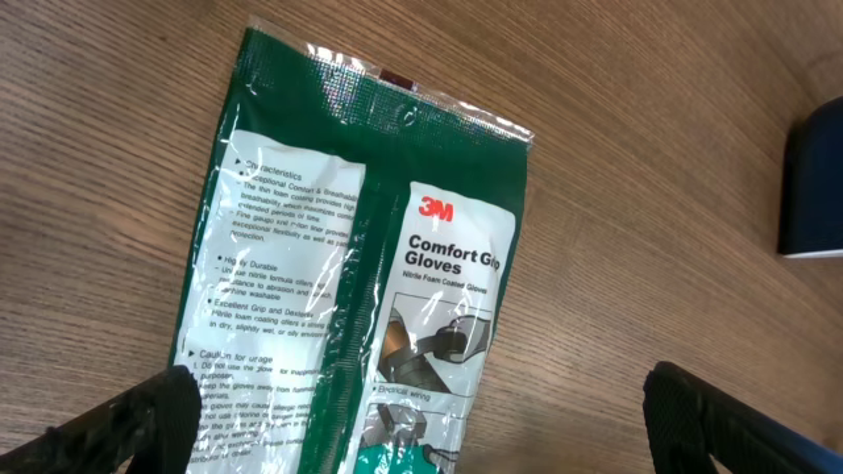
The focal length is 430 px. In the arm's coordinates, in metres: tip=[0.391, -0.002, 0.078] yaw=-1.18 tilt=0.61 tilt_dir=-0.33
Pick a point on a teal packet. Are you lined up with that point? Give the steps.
Teal packet: at (361, 204)
Going straight down, the gripper lands at: (333, 320)
Gap right in the image ≈ 0.011 m
Gap up in the image ≈ 0.046 m
Image right, in the arm's axes = (cos(yaw), sin(yaw)) = (cos(-1.18), sin(-1.18)) = (0.381, -0.925)
Image up, in the arm's axes = (-sin(yaw), cos(yaw)) = (0.925, 0.381)
Move = gap right × image right + gap up × image up = 0.011 × (0.381, -0.925) + 0.046 × (0.925, 0.381) = (0.047, 0.007) m
Target = tip + move = (0.391, -0.002) + (0.047, 0.007) = (0.438, 0.005) m
Distance to move = √(0.047² + 0.007²) = 0.048 m
Lined up (within 0.02 m)? 0.048 ≥ 0.02, so no
